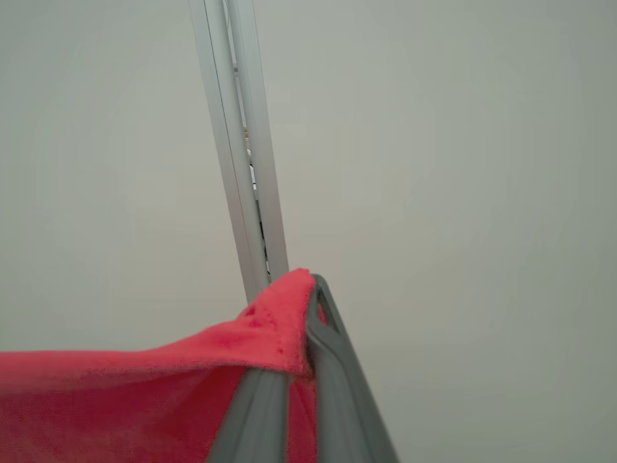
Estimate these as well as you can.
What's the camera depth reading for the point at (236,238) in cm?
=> 44.8 centimetres
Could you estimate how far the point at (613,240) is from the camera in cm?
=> 39.0 centimetres
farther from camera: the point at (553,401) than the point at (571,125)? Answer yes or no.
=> yes
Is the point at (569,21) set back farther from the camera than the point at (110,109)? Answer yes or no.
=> no
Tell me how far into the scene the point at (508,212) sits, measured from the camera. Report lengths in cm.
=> 39.9 centimetres
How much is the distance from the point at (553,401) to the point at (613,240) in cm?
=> 25.2 centimetres
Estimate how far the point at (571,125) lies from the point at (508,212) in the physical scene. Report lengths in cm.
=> 11.9 centimetres
